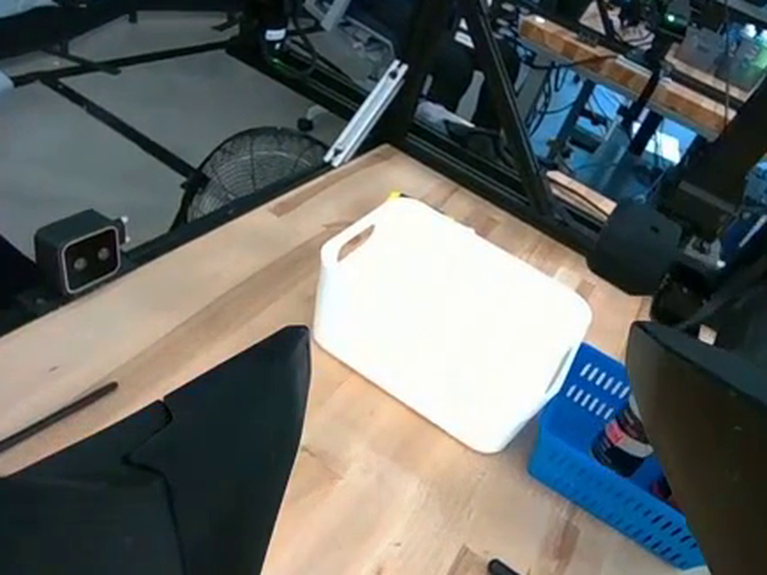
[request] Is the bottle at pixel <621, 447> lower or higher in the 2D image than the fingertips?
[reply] lower
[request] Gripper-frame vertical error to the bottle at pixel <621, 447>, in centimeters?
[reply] down 19.2
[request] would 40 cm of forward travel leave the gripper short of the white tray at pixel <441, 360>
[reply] no
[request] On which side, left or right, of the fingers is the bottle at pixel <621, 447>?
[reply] right
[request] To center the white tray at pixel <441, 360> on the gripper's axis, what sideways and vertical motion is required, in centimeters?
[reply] left 0.3 / down 14.7
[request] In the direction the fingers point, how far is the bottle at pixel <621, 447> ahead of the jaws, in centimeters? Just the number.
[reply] 21.2
